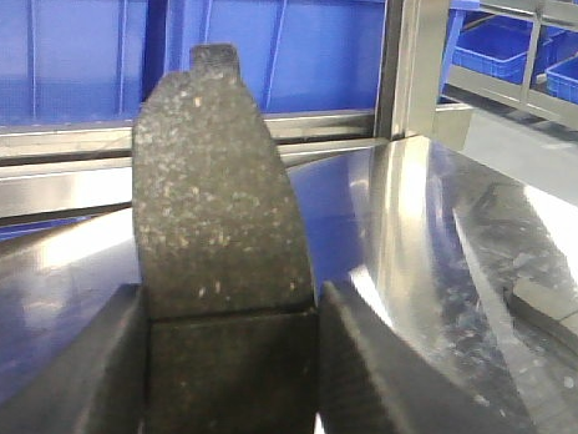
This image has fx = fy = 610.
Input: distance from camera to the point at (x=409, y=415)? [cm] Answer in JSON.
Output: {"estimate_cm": 7.7}
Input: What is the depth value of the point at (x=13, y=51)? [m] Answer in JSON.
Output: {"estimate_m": 0.627}
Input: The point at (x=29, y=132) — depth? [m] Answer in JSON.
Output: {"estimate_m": 0.594}
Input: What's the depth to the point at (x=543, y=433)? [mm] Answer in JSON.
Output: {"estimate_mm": 400}
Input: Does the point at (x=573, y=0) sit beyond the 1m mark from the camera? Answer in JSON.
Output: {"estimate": true}
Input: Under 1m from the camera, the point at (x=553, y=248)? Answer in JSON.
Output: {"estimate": true}
